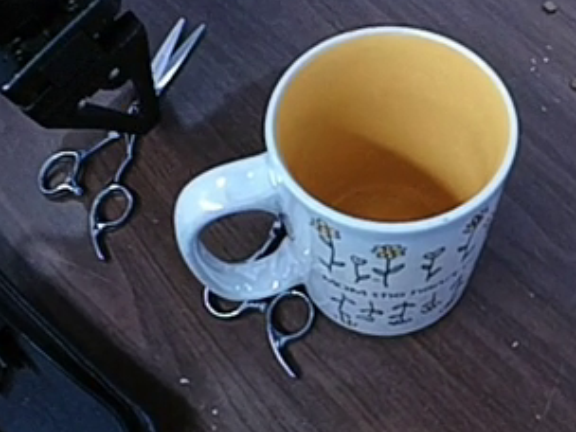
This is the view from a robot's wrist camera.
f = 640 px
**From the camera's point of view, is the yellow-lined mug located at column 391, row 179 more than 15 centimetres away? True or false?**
True

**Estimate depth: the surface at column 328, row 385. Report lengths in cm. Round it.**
29 centimetres

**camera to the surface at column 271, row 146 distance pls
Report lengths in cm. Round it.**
22 centimetres

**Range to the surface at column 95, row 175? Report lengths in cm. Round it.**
37 centimetres

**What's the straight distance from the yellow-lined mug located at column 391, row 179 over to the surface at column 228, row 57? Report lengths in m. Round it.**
0.14 metres

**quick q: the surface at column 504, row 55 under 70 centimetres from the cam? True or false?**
True

